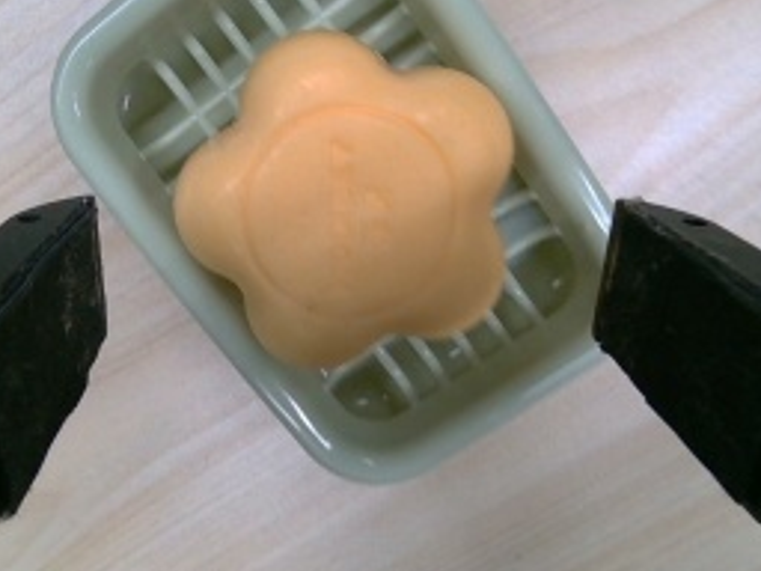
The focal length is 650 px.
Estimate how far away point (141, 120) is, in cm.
14.5
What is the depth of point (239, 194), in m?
0.115
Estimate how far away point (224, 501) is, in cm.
18.8
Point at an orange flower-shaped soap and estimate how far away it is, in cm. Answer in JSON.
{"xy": [349, 194], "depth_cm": 11.4}
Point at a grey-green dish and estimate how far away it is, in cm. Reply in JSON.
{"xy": [129, 57], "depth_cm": 13.5}
